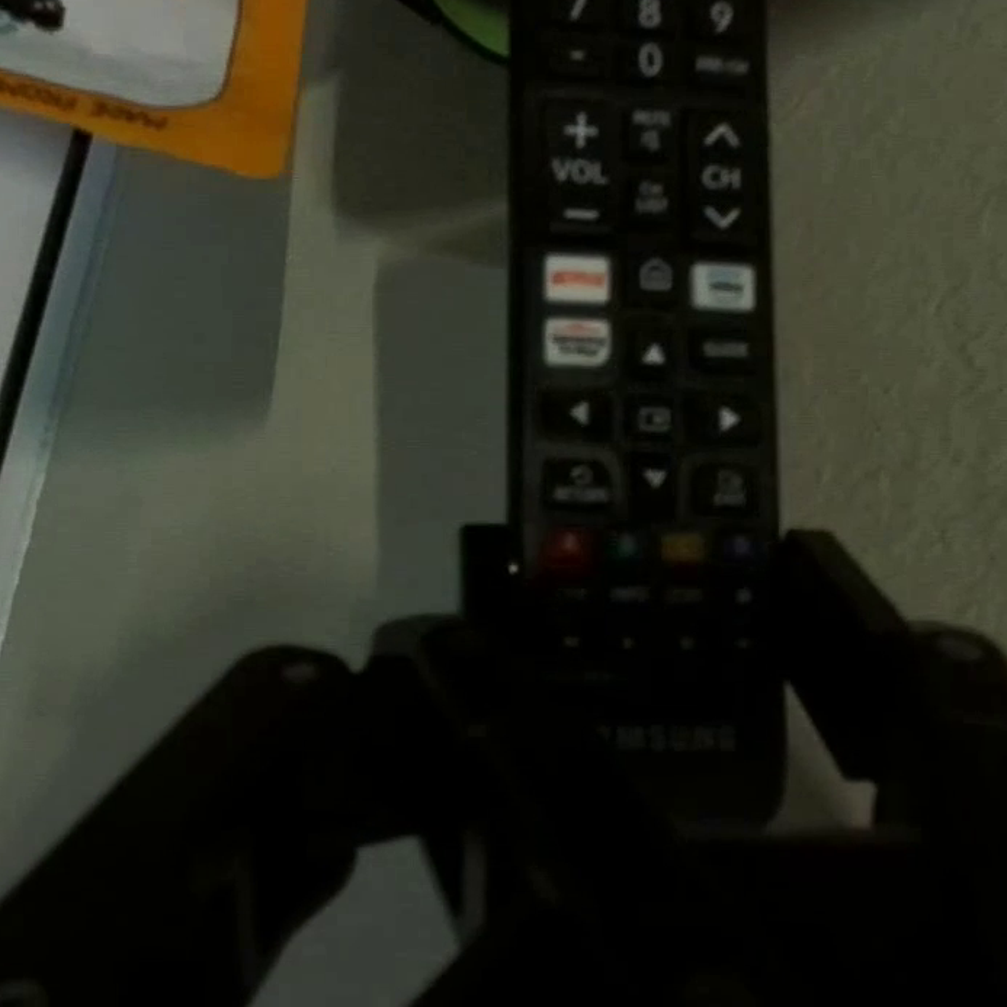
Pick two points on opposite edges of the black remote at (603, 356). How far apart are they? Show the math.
Physical size ≈ 4.1 cm
Opposite edges: (512, 356), (772, 356)
Size in pixels = 772 − 512 = 260 px
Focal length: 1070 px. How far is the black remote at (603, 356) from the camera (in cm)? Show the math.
Distance from the camera = focal length × physical size ÷ size in pixels = 1070 × 4.1 ÷ 260 = 16.9 cm
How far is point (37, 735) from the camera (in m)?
0.564
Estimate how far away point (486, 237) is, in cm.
37.6
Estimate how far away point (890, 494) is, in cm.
23.1
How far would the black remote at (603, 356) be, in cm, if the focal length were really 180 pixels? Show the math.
Distance from the camera = focal length × physical size ÷ size in pixels = 180 × 4.1 ÷ 260 = 2.8 cm
